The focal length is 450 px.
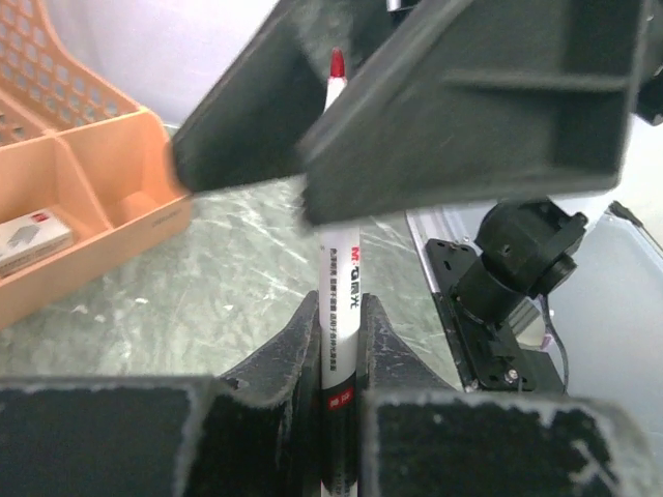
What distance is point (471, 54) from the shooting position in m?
0.08

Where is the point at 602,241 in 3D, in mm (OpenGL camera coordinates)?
(457, 11, -716)

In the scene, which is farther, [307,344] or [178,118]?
[178,118]

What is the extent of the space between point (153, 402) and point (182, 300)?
35.7 cm

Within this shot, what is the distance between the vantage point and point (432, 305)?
466 millimetres

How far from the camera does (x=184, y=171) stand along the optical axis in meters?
0.10

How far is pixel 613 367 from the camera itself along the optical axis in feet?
1.61

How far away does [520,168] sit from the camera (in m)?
0.10

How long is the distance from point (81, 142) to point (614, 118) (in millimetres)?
363

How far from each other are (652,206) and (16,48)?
4.390ft

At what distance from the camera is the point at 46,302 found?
13.09 inches

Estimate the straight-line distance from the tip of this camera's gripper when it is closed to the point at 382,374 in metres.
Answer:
0.07

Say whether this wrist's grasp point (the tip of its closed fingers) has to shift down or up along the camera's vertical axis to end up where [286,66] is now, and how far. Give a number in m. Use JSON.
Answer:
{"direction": "up", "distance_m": 0.065}

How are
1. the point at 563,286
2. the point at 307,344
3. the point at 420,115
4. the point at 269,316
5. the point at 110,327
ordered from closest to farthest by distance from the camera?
the point at 420,115
the point at 307,344
the point at 110,327
the point at 269,316
the point at 563,286

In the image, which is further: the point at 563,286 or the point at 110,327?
the point at 563,286

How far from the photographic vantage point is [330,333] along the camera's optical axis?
103 mm

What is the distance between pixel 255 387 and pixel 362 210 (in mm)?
33

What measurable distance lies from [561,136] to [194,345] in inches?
12.26

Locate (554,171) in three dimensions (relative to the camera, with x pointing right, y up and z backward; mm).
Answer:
(50, 17, -97)

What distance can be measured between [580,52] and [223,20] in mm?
507

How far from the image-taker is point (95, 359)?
31.8 centimetres

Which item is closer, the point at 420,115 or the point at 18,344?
the point at 420,115

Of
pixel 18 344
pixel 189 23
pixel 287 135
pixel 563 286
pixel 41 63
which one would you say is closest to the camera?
pixel 287 135

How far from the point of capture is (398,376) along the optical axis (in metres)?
0.08

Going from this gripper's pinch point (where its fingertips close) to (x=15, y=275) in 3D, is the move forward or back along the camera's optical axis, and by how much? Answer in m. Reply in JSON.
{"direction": "forward", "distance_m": 0.147}

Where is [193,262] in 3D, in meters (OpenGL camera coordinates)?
(-0.121, -0.012, -0.405)

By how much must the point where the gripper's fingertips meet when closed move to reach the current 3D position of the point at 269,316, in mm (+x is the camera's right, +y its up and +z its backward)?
(-58, -40, -242)
